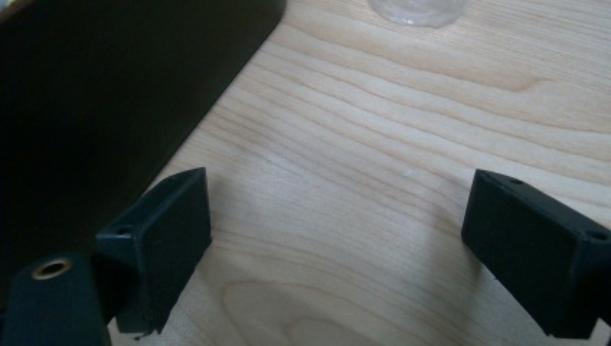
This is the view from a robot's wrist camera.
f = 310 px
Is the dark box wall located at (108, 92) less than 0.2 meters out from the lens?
yes
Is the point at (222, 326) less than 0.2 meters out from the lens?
yes
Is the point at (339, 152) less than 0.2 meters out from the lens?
yes
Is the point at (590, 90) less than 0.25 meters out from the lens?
yes
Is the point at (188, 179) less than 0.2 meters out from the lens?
yes
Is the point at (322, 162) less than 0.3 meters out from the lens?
yes
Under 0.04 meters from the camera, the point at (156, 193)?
no
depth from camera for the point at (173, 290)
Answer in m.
~0.070 meters
